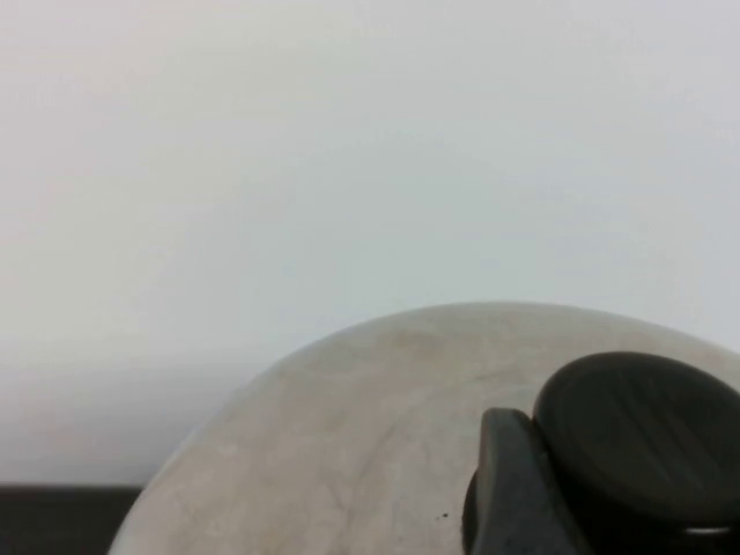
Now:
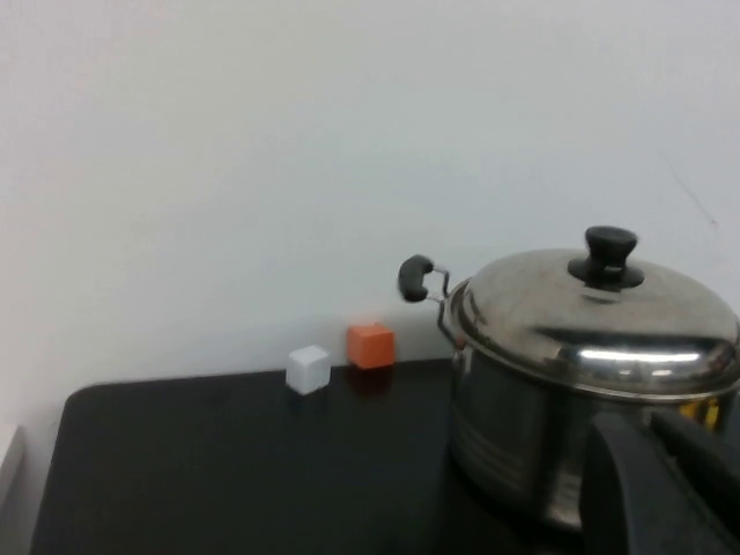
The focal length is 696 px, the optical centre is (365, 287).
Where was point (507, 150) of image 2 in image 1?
[615, 226]
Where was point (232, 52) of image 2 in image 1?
[192, 19]
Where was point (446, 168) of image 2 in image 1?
[518, 242]
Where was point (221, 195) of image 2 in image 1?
[151, 248]
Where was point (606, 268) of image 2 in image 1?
out of view
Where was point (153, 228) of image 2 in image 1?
[31, 287]
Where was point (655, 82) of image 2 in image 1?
out of view
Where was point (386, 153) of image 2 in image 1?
[430, 211]
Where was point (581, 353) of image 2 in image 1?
out of view
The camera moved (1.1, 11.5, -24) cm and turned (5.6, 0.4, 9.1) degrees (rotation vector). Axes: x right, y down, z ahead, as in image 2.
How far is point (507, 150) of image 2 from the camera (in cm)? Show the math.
In image 1: (615, 226)
Lens distortion: small
Without the rotation = (615, 226) rotated by (-5.6, -0.4, -9.1) degrees = (601, 256)
Shift in y = 256 − 150 = 106 px
Pixels from centre = 256 − 287 = -31 px
Depth = (focal length × move down − pixels from centre × move ahead) / shift = (696 × 11.5 − (-31) × (-24)) / 106 = (8004 − 744) / 106 = 7260 / 106 = 68.5 cm
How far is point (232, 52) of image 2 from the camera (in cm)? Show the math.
In image 1: (192, 19)
Lens distortion: small
Without the rotation = (192, 19) rotated by (-5.6, -0.4, -9.1) degrees = (158, 124)
Shift in x = 158 − 232 = -74 px
Pixels from centre = 158 − 365 = -207 px
Depth = (focal length × move right − pixels from centre × move ahead) / shift = (696 × 1.1 − (-207) × (-24)) / (-74) = (765.6 − 4968) / (-74) = -4202.4 / (-74) = 56.8 cm
